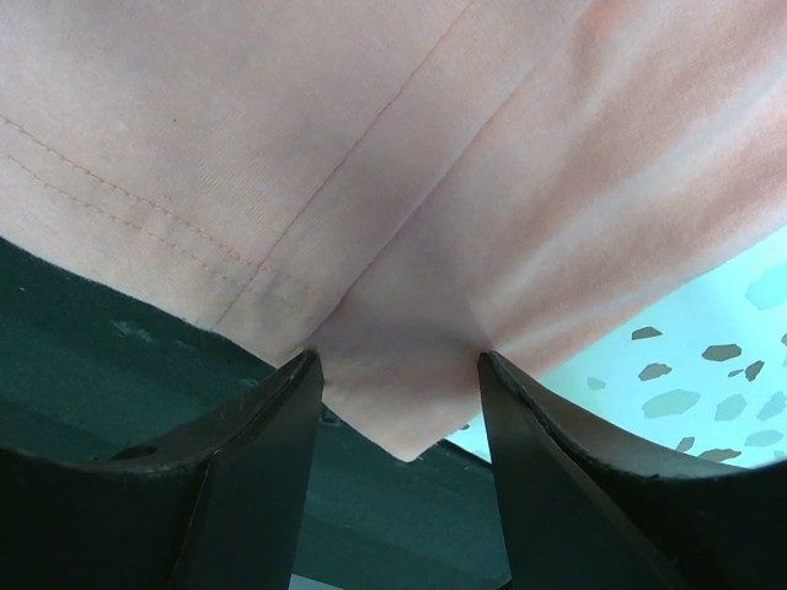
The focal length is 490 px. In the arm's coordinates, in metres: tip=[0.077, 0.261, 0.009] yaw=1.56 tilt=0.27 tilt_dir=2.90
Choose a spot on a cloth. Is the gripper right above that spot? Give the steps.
Cloth: pixel (402, 187)
Where the gripper would land: (398, 360)
Offset right in the picture ≈ 0.001 m
Offset up in the picture ≈ 0.057 m
Picture right, in the arm's axes = (cos(yaw), sin(yaw)) = (cos(1.56), sin(1.56)) = (0.011, 1.000)
Picture up, in the arm's axes = (-sin(yaw), cos(yaw)) = (-1.000, 0.011)
Move = offset right · picture right + offset up · picture up = 0.001 · (0.011, 1.000) + 0.057 · (-1.000, 0.011) = (-0.057, 0.002) m
New position = tip + move = (0.077, 0.261) + (-0.057, 0.002) = (0.020, 0.263) m
Distance to move = √((-0.057)² + 0.002²) = 0.057 m
Lined up (within 0.02 m)? 0.057 ≥ 0.02, so no
